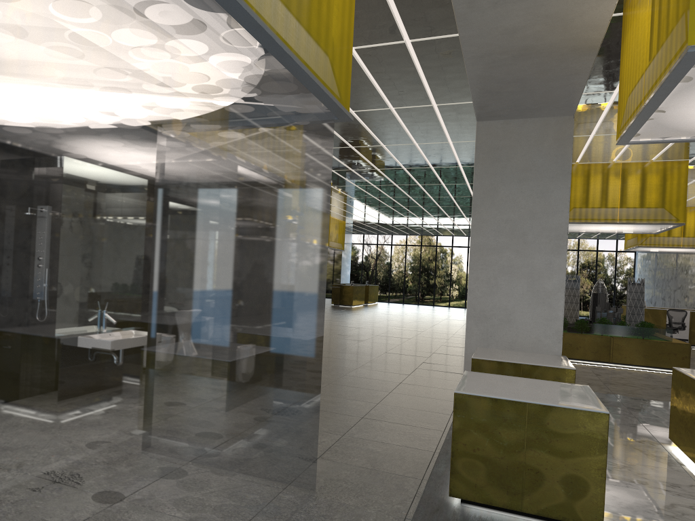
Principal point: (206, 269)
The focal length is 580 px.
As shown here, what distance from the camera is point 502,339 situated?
432 inches

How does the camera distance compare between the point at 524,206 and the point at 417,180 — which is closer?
the point at 524,206

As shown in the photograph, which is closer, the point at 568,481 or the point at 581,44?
the point at 568,481

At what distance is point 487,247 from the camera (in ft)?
36.5

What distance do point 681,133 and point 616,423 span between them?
5197 mm

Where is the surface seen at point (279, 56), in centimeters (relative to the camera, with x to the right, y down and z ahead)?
(55, -159, 433)

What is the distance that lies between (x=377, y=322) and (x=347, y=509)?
77.5ft

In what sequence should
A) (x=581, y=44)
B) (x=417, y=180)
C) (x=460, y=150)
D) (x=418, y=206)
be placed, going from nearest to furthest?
1. (x=581, y=44)
2. (x=460, y=150)
3. (x=417, y=180)
4. (x=418, y=206)

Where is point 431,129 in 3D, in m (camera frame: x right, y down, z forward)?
(5.50, -3.41, 14.15)

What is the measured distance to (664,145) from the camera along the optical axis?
14.4 metres

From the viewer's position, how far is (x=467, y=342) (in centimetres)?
1125

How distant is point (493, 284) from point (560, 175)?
7.51 feet

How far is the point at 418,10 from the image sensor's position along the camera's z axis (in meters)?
7.88

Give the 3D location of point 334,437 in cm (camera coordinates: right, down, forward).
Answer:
(175, 232, 797)

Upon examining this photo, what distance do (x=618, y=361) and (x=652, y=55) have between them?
1434 cm

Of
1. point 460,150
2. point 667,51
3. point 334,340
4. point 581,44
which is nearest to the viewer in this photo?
point 667,51

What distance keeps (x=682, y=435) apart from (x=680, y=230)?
21.9m

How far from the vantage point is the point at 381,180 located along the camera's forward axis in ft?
72.5

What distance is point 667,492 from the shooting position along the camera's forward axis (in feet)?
21.4

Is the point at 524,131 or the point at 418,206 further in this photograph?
the point at 418,206

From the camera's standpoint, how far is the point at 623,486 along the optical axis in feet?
21.7

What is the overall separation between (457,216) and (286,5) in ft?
104

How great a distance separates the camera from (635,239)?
2569cm
